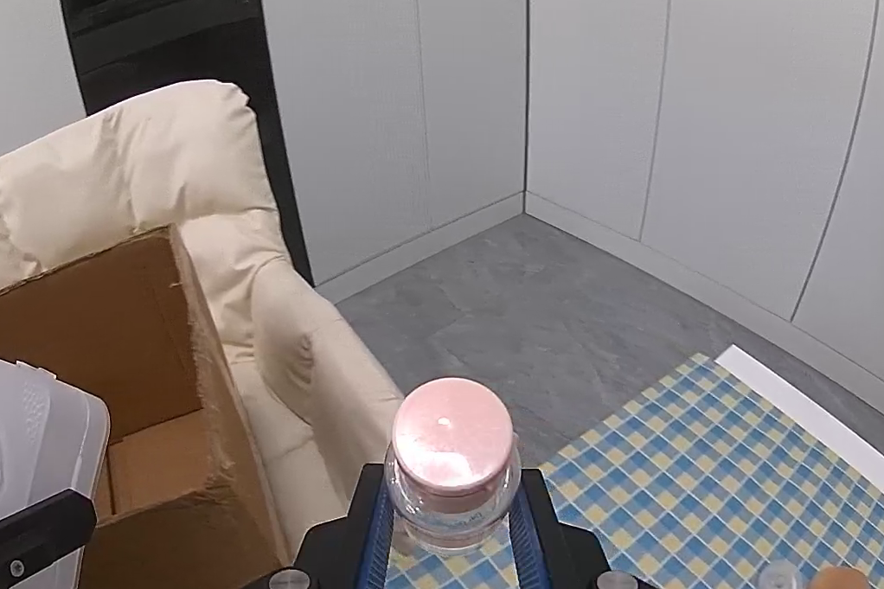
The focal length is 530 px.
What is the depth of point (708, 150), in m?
1.079
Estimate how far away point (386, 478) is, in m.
0.114
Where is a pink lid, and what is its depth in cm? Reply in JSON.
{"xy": [453, 434], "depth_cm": 9.2}
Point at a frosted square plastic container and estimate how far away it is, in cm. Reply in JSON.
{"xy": [31, 434], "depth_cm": 13.1}
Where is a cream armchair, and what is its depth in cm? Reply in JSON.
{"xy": [165, 157], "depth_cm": 52.9}
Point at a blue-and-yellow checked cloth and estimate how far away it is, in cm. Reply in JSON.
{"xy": [699, 485], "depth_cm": 39.8}
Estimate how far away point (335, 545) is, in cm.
9.2
